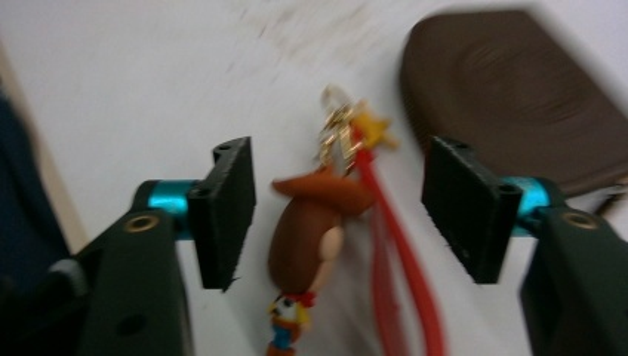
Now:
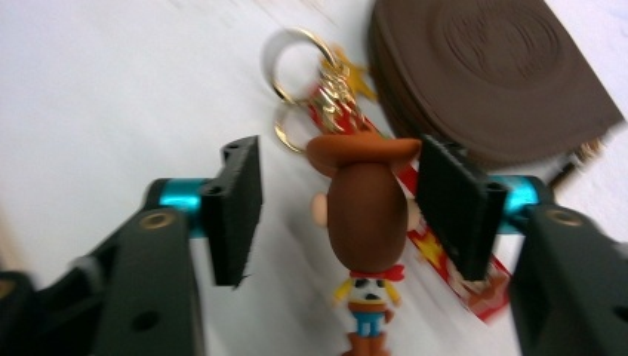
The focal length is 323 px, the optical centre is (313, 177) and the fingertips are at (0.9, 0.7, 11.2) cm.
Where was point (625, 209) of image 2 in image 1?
out of view
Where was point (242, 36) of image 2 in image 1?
[277, 91]
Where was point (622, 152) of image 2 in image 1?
out of view
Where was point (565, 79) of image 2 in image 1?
[589, 119]
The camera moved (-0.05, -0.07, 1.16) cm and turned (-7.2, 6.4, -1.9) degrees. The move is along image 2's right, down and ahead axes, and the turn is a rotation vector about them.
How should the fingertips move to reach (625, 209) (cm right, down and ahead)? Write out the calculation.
Same point in image 1: out of view, so can't triangulate
Depth by eye ≈ 14.8 cm
Right of the camera = (x − centre x) × depth ÷ focal length = (625 − 313) × 14.8 ÷ 323 = 14.3 cm
Down from the camera = (y − centre y) × depth ÷ focal length = (209 − 177) × 14.8 ÷ 323 = 1.5 cm
Offset = (right, down, depth) − fingertips = (14.3, 1.5, 14.8) − (0.9, 0.7, 11.2) = (13.4, 0.8, 3.6) cm
If I closed now, would that point be between the fingertips? no
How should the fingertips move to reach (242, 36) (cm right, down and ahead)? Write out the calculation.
Same point in image 1: (277, 91)
Lens distortion: small
Corrected for the turn = (277, 91) rotated by (7.2, -6.4, 1.9) degrees = (241, 42)
Parallax in y = 42 − 36 = 6 px, too small to triangulate
Depth by eye ≈ 17.2 cm
Right of the camera = (x − centre x) × depth ÷ focal length = (242 − 313) × 17.2 ÷ 323 = -3.8 cm
Down from the camera = (y − centre y) × depth ÷ focal length = (36 − 177) × 17.2 ÷ 323 = -7.5 cm
Offset = (right, down, depth) − fingertips = (-3.8, -7.5, 17.2) − (0.9, 0.7, 11.2) = (-4.7, -8.2, 6.0) cm
If I closed now, would that point be between the fingertips? no
